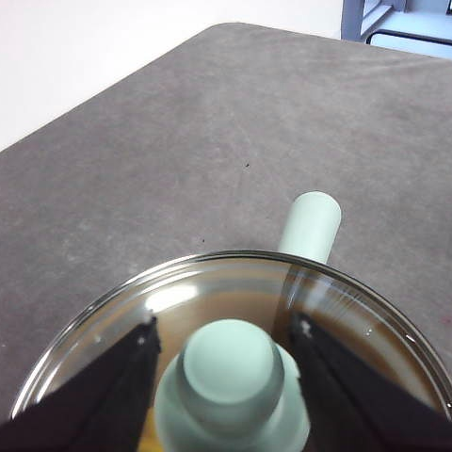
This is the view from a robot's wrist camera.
Q: Gripper pointing at the lid @ (195, 291) with under 20 mm of offset from its axis?
A: No.
Q: I need the approach-axis distance from the fingertips to the lid @ (195, 291). [mm] A rough figure will do.
A: 76 mm.
